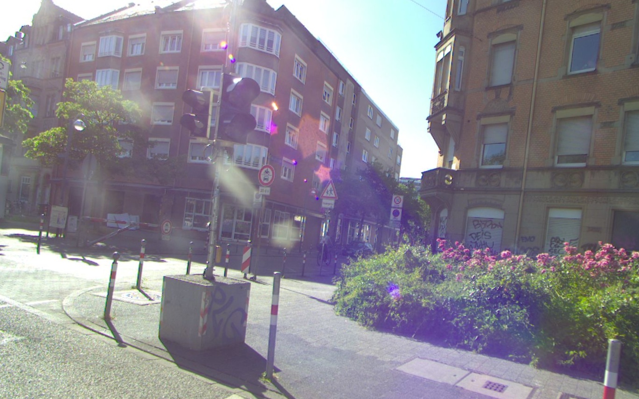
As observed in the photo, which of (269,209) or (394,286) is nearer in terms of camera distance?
(394,286)

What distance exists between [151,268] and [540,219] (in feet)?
45.9

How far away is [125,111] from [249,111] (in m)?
20.4

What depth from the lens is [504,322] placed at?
671cm

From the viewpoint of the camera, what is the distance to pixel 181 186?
116ft

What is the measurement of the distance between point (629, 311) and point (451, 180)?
578 inches

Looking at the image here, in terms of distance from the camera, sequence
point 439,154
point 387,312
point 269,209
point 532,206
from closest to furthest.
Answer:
point 387,312
point 532,206
point 439,154
point 269,209

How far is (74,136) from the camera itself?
21873 mm

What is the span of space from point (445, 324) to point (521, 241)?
12272 millimetres

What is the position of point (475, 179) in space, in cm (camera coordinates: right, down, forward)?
(671, -82, 1969)

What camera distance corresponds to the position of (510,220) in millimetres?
18165

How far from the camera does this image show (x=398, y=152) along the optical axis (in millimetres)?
71471

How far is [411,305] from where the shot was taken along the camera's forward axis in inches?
290

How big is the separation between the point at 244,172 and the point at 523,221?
66.5 feet

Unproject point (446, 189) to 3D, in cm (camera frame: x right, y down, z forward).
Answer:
(569, -44, 2043)

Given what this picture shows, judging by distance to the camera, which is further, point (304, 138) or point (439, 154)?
point (304, 138)

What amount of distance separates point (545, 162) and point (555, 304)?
1198 cm

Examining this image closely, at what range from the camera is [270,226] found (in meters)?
36.6

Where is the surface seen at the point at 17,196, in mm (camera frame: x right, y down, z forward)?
(-29622, -178, 46647)

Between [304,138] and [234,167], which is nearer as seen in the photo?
[234,167]

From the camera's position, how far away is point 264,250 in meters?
31.9

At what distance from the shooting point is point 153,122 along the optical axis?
3714 cm

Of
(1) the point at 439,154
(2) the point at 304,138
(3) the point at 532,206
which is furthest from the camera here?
(2) the point at 304,138
